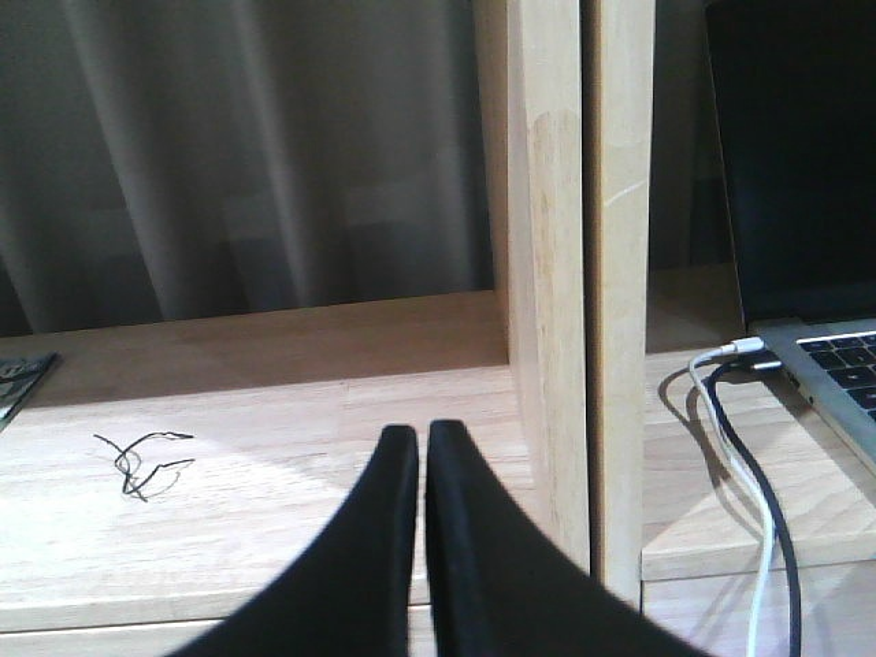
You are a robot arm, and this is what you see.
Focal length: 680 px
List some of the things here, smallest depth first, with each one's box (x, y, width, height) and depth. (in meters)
- black wire: [93, 431, 101, 71], 0.392 m
- black laptop: [706, 0, 170, 472], 0.465 m

